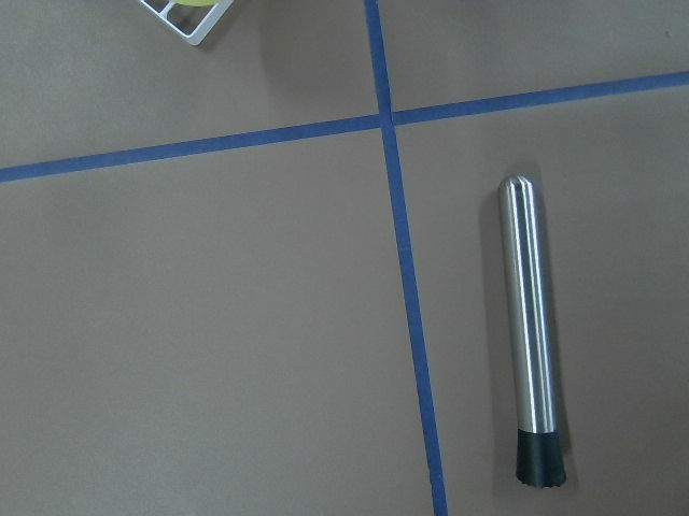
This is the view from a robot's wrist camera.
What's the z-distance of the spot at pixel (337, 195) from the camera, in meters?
It's roughly 0.357 m from the lens.
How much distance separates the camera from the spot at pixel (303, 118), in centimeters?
Depth: 35.7 cm.
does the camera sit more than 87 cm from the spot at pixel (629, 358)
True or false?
False.
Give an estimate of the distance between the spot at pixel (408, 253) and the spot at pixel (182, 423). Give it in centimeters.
Close to 20.4 cm.
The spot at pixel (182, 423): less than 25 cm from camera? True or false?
False.
